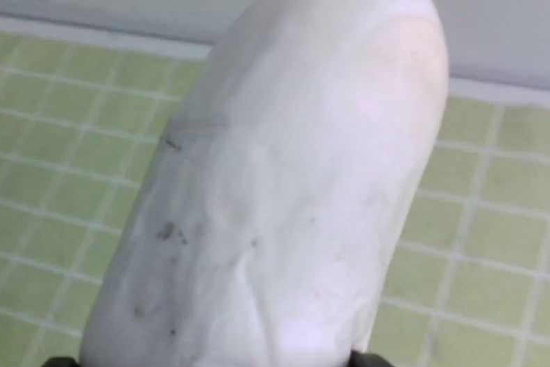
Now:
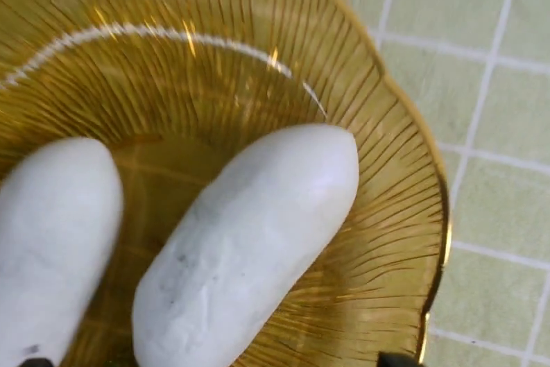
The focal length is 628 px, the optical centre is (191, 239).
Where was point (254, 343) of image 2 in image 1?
out of view
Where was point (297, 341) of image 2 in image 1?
out of view
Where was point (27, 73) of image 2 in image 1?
out of view
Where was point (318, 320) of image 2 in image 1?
out of view
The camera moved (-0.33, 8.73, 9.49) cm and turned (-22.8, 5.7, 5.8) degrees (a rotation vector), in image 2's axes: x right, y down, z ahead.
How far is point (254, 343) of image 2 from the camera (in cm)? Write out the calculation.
Match in image 1: out of view, so can't triangulate
Depth by eye ≈ 29.6 cm
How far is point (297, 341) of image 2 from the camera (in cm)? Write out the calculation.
Match in image 1: out of view, so can't triangulate
Depth by eye ≈ 29.1 cm
